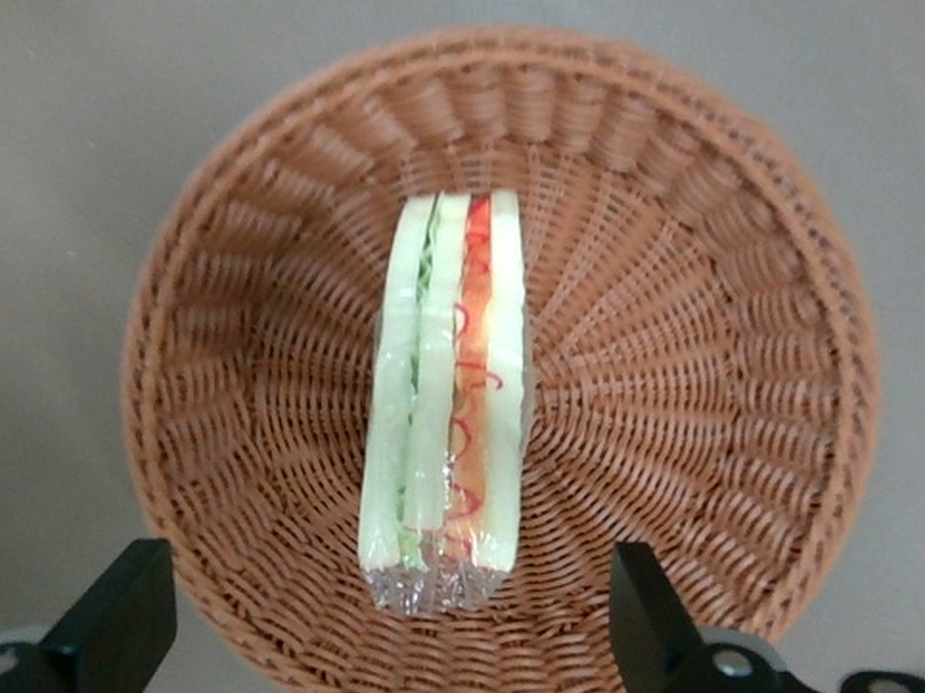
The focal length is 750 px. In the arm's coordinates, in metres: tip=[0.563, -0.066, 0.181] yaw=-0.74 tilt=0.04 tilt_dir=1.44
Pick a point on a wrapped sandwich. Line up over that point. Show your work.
Wrapped sandwich: pixel (449, 401)
Going straight down, the gripper lands at: (417, 458)
Offset right in the image: about 0.010 m
Offset up in the image: about 0.014 m
Image right, in the arm's axes = (cos(yaw), sin(yaw)) = (cos(-0.74), sin(-0.74)) = (0.738, -0.674)
Image up, in the arm's axes = (-sin(yaw), cos(yaw)) = (0.674, 0.738)
Move = offset right * image right + offset up * image up = 0.010 * (0.738, -0.674) + 0.014 * (0.674, 0.738) = (0.017, 0.004) m
Goal = tip + move = (0.563, -0.066) + (0.017, 0.004) = (0.580, -0.062) m
Length of the move = sqrt(0.017^2 + 0.004^2) = 0.017 m
Already lined up (within 0.02 m)? 0.017 < 0.02, so yes
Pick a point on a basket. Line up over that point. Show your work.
Basket: pixel (678, 364)
Going straight down, the gripper lands at: (417, 458)
Offset right in the image: about 0.107 m
Offset up in the image: about 0.009 m
Image right, in the arm's axes = (cos(yaw), sin(yaw)) = (cos(-0.74), sin(-0.74)) = (0.738, -0.674)
Image up, in the arm's axes = (-sin(yaw), cos(yaw)) = (0.674, 0.738)
Move = offset right * image right + offset up * image up = 0.107 * (0.738, -0.674) + 0.009 * (0.674, 0.738) = (0.085, -0.065) m
Goal = tip + move = (0.563, -0.066) + (0.085, -0.065) = (0.648, -0.131) m
Length of the move = sqrt(0.085^2 + (-0.065)^2) = 0.107 m
Already lined up (within 0.02 m)? 0.107 >= 0.02, so no
